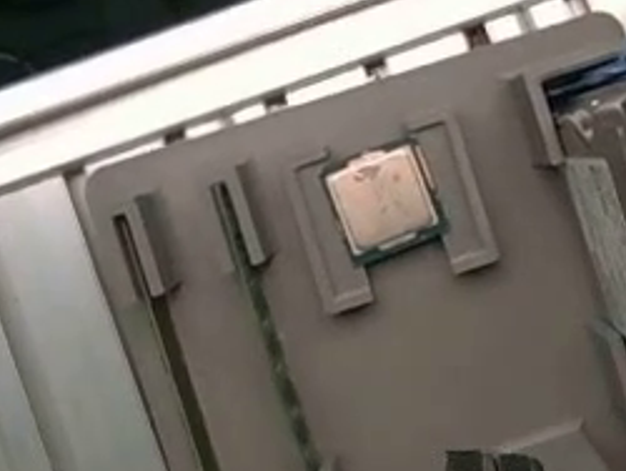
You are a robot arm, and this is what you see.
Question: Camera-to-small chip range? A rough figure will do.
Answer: approx. 0.35 m

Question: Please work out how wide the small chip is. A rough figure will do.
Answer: approx. 0.03 m

